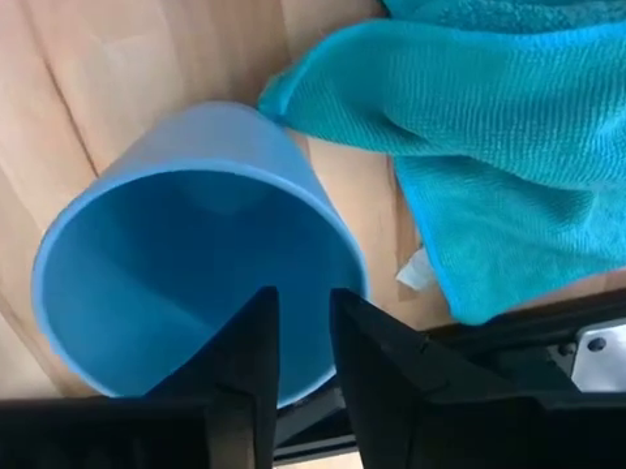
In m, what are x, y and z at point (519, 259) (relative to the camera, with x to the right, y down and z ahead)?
(0.104, 0.013, 0.225)

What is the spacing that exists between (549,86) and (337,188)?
92mm

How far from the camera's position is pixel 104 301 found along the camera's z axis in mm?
118

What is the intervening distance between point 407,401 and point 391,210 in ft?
0.498

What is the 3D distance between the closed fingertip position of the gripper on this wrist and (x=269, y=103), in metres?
0.090

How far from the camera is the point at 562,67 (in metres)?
0.139

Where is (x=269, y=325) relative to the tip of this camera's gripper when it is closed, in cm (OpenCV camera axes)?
(-1.0, 0.0, -2.3)

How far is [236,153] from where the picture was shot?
0.093 m

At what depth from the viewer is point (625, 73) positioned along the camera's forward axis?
0.137 meters

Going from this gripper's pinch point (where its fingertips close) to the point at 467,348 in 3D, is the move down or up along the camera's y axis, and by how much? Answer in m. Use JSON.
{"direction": "down", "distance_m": 0.044}

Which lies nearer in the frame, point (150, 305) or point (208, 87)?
point (150, 305)

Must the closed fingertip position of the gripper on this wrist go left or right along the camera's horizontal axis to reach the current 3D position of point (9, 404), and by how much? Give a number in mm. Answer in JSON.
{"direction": "left", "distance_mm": 26}

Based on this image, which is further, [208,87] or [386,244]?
[386,244]

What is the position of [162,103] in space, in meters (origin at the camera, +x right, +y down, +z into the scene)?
(-0.063, -0.055, 0.172)

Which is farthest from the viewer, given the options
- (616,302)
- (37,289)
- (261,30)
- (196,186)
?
(616,302)

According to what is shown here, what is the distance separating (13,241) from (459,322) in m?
0.242

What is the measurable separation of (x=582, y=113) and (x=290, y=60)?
104 millimetres

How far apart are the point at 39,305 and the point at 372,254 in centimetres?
16.2

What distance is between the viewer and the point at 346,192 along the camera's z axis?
204mm

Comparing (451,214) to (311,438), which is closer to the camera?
(451,214)

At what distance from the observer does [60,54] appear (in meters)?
0.158

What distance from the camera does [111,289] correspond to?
12.4 cm

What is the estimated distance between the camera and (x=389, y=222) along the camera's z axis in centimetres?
21.6

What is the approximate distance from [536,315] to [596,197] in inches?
3.14

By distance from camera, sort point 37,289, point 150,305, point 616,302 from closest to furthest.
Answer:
1. point 37,289
2. point 150,305
3. point 616,302

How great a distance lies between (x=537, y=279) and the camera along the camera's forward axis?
23.5 cm

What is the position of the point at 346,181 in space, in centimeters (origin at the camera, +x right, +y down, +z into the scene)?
(1.5, -2.5, 20.1)
